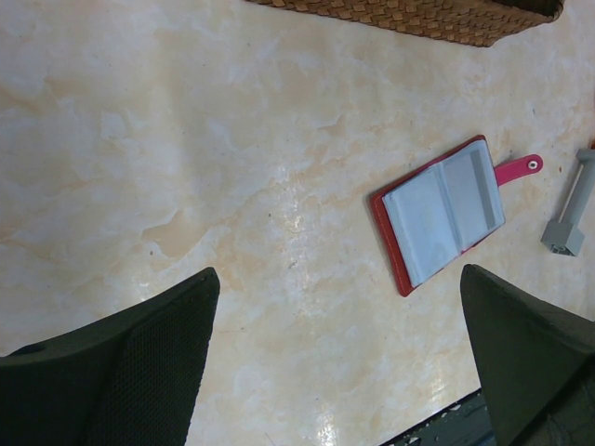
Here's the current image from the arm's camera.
Find the depth of point (x=160, y=104). Answer: ~274 mm.
Estimate how far from the lens point (x=267, y=171) is. Answer: ~308 mm.
Who's closer to the camera, point (x=211, y=169) or point (x=19, y=109)? Answer: Point (x=19, y=109).
Not the pixel distance, the real one: how far is point (x=190, y=110) from point (x=443, y=72)? Answer: ~239 mm.
What depth would a depth sensor at the camera report for point (x=443, y=72)? Answer: ~370 mm.
For this image, determine the depth of point (x=190, y=110). Answer: ~281 mm.
How far does point (x=0, y=266) lie from the point of view of this shot? Answer: ~248 mm.
